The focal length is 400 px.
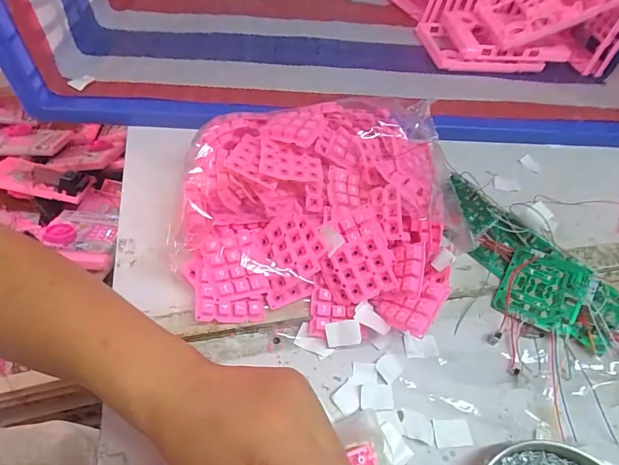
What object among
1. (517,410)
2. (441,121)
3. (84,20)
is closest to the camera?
(517,410)

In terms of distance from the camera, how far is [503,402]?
0.334 m

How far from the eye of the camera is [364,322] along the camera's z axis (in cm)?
33.7

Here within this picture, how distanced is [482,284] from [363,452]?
0.210 meters

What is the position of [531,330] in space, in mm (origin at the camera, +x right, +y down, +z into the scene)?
(206, 91, 369)

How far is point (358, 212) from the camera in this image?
0.357 metres

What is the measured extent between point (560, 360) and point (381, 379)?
164 mm

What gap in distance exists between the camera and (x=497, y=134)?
21.15 inches

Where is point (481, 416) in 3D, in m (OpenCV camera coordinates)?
(0.141, 0.151, 0.326)

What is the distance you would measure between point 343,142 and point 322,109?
0.145 feet

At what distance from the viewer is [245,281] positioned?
13.64 inches

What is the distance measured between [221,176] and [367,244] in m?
0.146

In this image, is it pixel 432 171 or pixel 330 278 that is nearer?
pixel 330 278

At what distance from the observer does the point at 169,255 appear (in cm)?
35.6

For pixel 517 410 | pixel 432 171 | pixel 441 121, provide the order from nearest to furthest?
pixel 517 410 < pixel 432 171 < pixel 441 121

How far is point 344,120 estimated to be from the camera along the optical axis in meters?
0.419

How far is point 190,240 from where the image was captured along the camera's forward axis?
34.6 cm

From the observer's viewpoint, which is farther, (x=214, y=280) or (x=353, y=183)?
(x=353, y=183)

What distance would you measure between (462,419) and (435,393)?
0.090 ft

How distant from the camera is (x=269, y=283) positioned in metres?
0.353

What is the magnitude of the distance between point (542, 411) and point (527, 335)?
0.216ft

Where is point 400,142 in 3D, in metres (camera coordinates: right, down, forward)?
(0.089, -0.089, 0.389)

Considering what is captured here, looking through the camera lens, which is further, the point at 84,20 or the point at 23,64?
the point at 84,20
